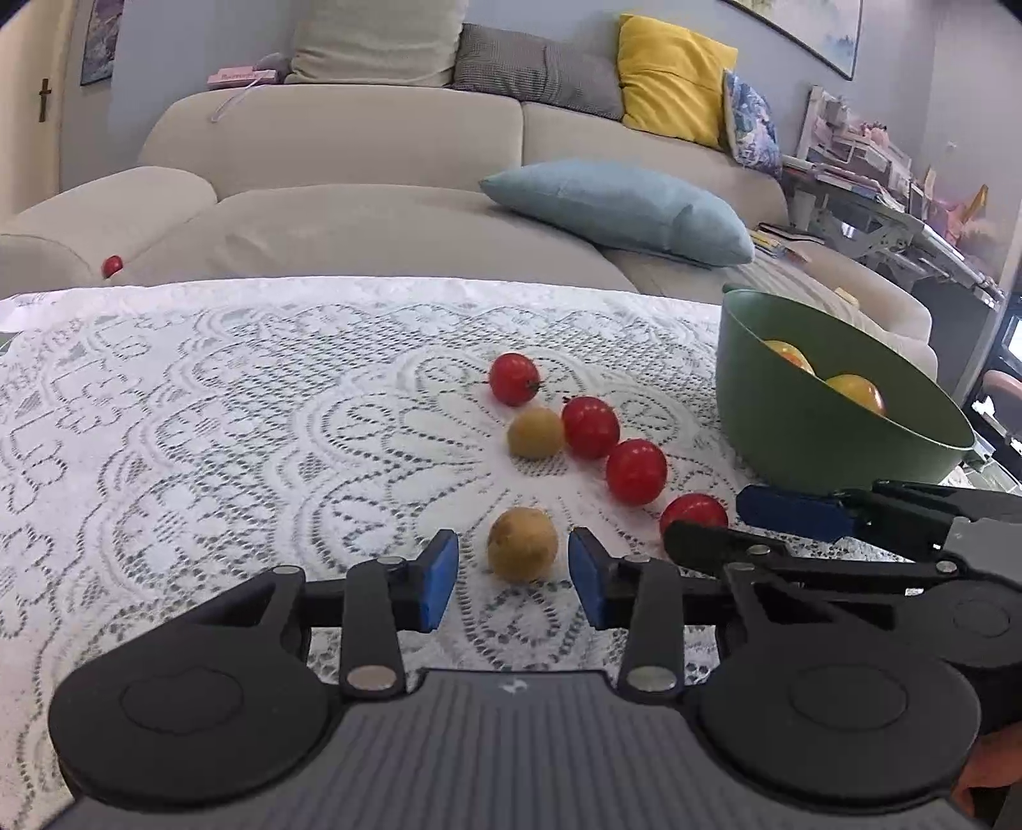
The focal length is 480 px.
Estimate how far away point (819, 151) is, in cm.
137.6
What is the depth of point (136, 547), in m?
0.146
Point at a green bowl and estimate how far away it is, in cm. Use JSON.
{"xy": [807, 439], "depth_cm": 20.5}
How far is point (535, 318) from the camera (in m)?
0.402
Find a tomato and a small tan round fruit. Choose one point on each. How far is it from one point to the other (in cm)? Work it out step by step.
Tomato: at (637, 465), depth ≈ 21.3 cm
Small tan round fruit: at (523, 537), depth ≈ 16.9 cm
Gap in the image plane ≈ 5.7 cm
Depth gap = 21.3 - 16.9 = 4.4 cm
Straight-line distance = sqrt(gap in the image plane^2 + depth gap^2) = sqrt(5.7^2 + 4.4^2) = 7.2 cm
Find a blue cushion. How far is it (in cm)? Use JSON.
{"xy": [608, 203], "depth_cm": 66.9}
